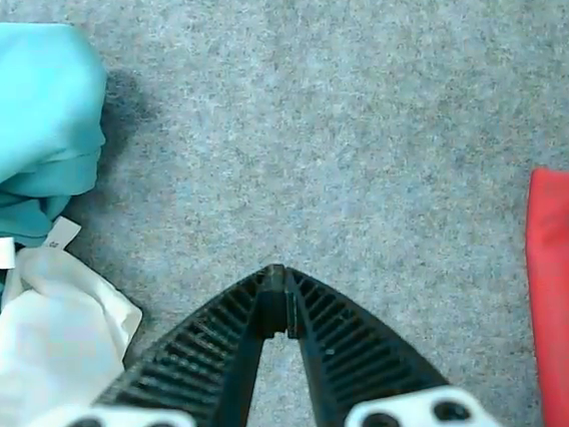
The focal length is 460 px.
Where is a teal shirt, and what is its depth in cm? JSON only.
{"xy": [45, 106], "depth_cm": 18.9}
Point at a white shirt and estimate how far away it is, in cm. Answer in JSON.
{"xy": [50, 337], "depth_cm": 20.0}
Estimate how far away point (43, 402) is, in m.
0.184
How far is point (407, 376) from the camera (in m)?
0.083
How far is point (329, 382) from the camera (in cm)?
8.4
